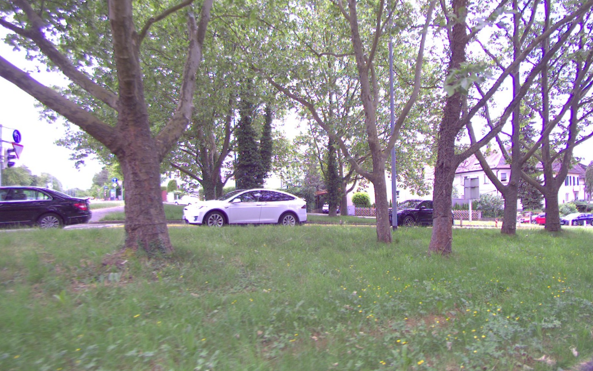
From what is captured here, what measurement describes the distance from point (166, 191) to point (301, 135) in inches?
1369

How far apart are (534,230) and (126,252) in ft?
49.9

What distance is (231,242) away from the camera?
8.44 m

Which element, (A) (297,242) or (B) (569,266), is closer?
(B) (569,266)

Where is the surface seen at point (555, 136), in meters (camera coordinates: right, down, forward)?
(12.86, -2.33, 16.87)

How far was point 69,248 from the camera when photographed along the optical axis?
6693 millimetres

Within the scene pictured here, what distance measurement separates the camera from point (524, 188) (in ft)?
148

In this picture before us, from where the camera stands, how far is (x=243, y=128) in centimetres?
2879

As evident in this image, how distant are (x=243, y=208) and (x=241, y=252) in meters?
6.28

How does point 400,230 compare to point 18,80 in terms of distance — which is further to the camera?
point 400,230

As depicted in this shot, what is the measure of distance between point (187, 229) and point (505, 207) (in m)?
12.1

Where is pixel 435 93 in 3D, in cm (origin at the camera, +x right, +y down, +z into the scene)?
(122, -77, 303)

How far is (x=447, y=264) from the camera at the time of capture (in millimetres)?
6677

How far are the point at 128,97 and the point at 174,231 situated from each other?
4380 mm

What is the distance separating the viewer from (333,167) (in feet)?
88.3

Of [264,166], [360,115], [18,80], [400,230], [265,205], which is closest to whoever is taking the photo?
[18,80]

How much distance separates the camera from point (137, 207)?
6.11 meters

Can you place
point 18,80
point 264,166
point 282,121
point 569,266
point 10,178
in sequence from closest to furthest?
1. point 18,80
2. point 569,266
3. point 264,166
4. point 282,121
5. point 10,178

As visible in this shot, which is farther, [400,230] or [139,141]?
[400,230]

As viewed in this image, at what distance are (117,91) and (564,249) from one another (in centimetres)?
1058

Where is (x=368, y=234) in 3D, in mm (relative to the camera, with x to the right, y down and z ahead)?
(2224, 1467, 10656)

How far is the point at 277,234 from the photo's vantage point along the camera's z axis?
32.6 feet

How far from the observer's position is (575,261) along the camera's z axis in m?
6.66
